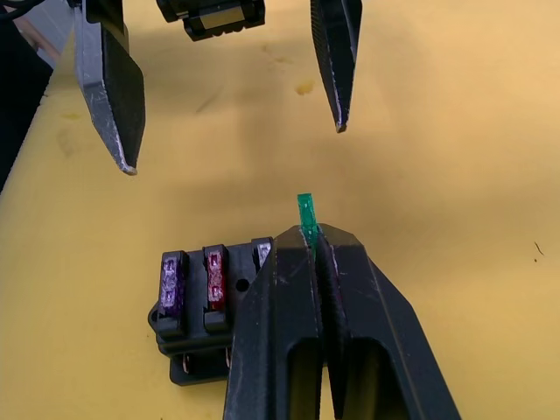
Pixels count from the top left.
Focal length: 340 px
**How far from the camera would you say the surface at x=218, y=378 is in cm? Answer in a sentence.**
Along the camera's viewing axis, the surface at x=218, y=378 is 12.1 centimeters out.

**How far from the camera would you say the surface at x=346, y=309 is in cm? Answer in a sentence.**
Along the camera's viewing axis, the surface at x=346, y=309 is 6.4 centimeters out.

**How far from the camera would you say the surface at x=192, y=365 is in cm? Answer in a sentence.**
Along the camera's viewing axis, the surface at x=192, y=365 is 12.1 centimeters out.

